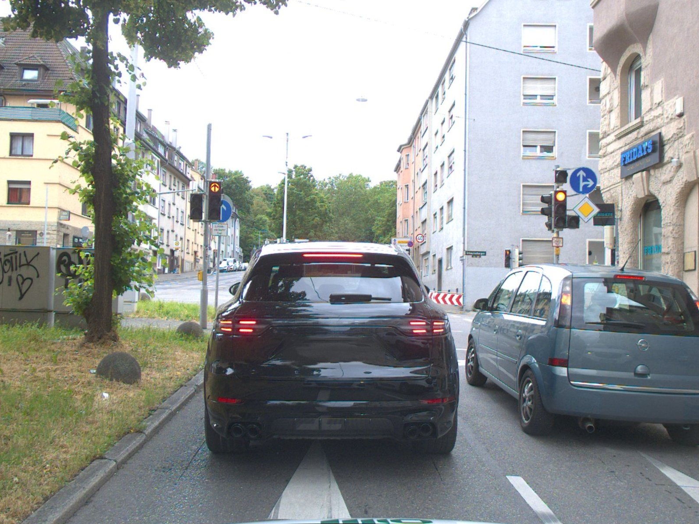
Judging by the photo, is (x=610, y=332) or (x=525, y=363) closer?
(x=610, y=332)

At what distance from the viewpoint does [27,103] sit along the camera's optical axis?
49.4m

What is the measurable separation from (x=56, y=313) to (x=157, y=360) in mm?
3837

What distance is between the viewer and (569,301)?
6456mm

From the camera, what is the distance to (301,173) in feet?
204

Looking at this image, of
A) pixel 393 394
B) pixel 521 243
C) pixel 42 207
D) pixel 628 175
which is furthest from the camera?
pixel 42 207

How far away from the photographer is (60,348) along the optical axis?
9.38 m

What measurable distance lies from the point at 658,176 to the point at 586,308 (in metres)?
9.60

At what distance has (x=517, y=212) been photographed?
36.4 m

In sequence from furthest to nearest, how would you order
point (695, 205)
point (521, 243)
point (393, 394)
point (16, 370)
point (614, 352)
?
point (521, 243) > point (695, 205) > point (16, 370) > point (614, 352) > point (393, 394)

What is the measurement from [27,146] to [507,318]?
45.8m

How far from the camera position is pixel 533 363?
687cm

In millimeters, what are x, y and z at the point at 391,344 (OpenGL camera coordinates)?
(291, -548, -4932)

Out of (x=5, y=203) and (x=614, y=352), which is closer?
(x=614, y=352)

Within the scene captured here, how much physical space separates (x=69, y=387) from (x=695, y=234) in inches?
468

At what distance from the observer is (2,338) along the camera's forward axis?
9.97 meters

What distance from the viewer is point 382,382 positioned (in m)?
4.86

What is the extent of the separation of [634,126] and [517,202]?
66.8 feet

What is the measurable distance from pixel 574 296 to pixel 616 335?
0.49 meters

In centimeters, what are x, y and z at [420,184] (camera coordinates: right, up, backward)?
(549, 570, -5430)

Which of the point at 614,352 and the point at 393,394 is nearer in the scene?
the point at 393,394

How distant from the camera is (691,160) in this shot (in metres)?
13.5

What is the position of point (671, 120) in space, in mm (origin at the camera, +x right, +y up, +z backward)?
(6608, 2770, -14572)
